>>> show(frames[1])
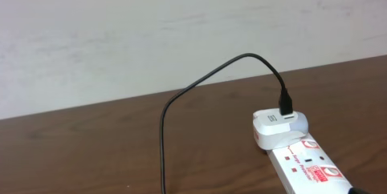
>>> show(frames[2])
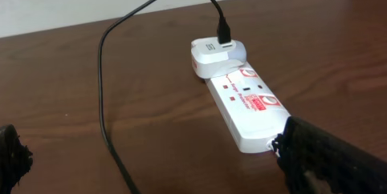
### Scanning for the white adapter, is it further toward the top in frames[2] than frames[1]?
Yes

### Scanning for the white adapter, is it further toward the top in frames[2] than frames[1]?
Yes

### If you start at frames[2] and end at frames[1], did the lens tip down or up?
Up

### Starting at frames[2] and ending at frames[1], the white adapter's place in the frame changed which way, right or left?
Right

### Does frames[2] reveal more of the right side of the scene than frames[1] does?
Yes

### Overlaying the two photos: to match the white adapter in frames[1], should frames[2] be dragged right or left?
Right

